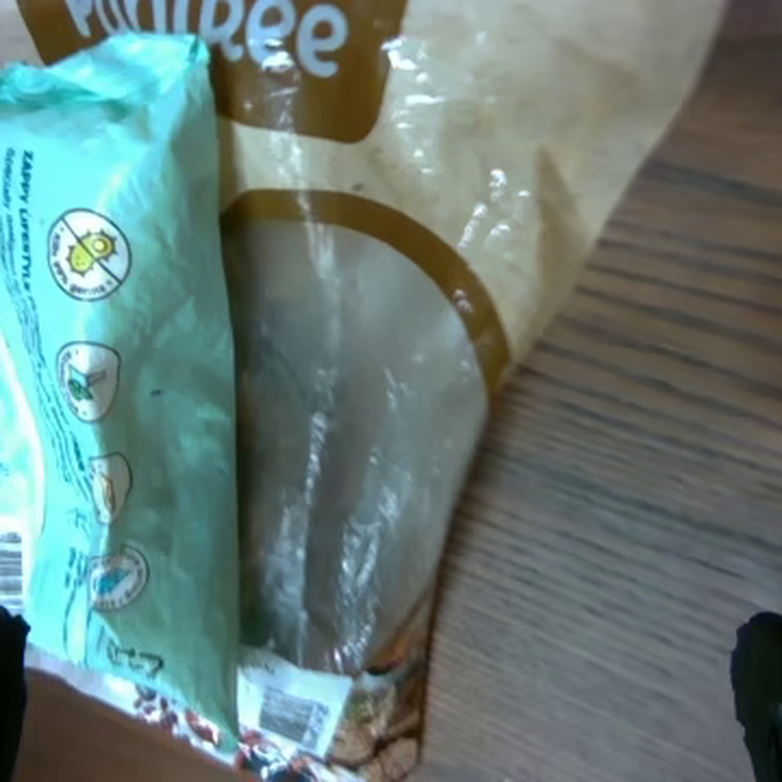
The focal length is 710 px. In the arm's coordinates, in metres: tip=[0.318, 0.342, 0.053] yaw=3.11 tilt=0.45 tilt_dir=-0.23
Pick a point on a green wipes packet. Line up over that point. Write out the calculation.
Green wipes packet: pixel (40, 166)
Spot straight below the gripper: (524, 468)
Gap right in the picture ≈ -0.058 m
Gap up in the picture ≈ 0.061 m
Picture right, in the arm's axes = (cos(yaw), sin(yaw)) = (cos(3.11), sin(3.11)) = (-1.000, 0.032)
Picture up, in the arm's axes = (-sin(yaw), cos(yaw)) = (-0.032, -1.000)
Move = gap right × picture right + gap up × picture up = -0.058 × (-1.000, 0.032) + 0.061 × (-0.032, -1.000) = (0.056, -0.063) m
Goal = tip + move = (0.318, 0.342) + (0.056, -0.063) = (0.374, 0.279) m
Distance to move = √(0.056² + (-0.063)²) = 0.084 m
Lined up before moving (within 0.02 m)? 0.084 ≥ 0.02, so no
